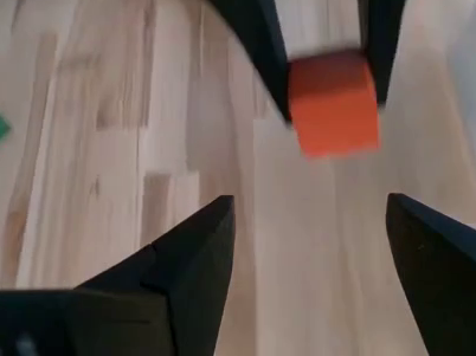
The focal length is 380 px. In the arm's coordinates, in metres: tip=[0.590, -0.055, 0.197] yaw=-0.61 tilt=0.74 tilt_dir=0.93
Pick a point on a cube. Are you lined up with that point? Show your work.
Cube: at (334, 105)
Where the gripper would land if lowered straight down: (288, 264)
Gap right in the image: about 0.010 m
Gap up in the image: about 0.045 m
Image right, in the arm's axes = (cos(yaw), sin(yaw)) = (cos(-0.61), sin(-0.61)) = (0.820, -0.573)
Image up, in the arm's axes = (-sin(yaw), cos(yaw)) = (0.573, 0.820)
Move = gap right * image right + gap up * image up = 0.010 * (0.820, -0.573) + 0.045 * (0.573, 0.820) = (0.034, 0.031) m
Goal = tip + move = (0.590, -0.055) + (0.034, 0.031) = (0.624, -0.024) m
Distance to move = sqrt(0.034^2 + 0.031^2) = 0.046 m
Lined up (within 0.02 m)? 0.046 >= 0.02, so no
